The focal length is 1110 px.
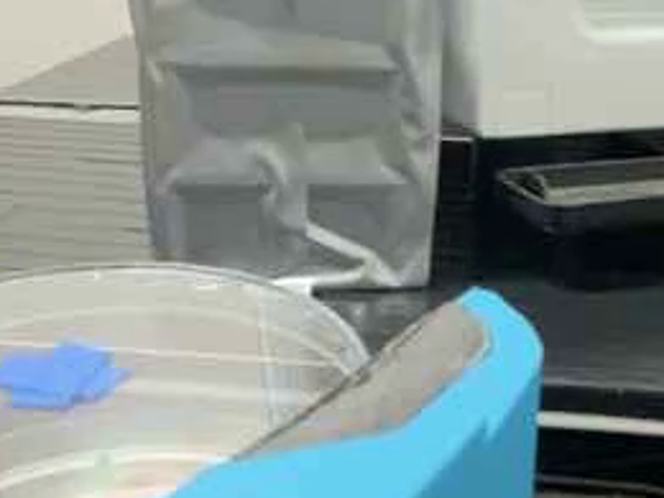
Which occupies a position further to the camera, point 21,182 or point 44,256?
point 21,182

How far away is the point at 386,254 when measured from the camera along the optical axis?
34.9 cm

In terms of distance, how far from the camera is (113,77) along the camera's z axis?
68.6 centimetres

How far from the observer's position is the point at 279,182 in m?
0.341

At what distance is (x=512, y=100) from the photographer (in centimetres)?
36.5

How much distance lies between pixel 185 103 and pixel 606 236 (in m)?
0.160

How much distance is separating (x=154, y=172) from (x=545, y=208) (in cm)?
11.9

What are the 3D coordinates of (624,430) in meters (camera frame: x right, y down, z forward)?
(0.076, 0.047, 0.287)

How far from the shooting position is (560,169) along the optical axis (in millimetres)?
372

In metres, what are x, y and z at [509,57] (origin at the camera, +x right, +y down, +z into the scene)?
(0.058, -0.063, 0.360)

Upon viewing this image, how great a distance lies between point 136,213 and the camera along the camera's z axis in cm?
43.0

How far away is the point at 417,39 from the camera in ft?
1.075

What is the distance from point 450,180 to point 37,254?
0.155 m

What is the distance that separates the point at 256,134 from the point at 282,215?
27mm

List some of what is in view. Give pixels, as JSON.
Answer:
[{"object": "clear dish", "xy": [177, 328]}]

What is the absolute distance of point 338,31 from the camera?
0.326m
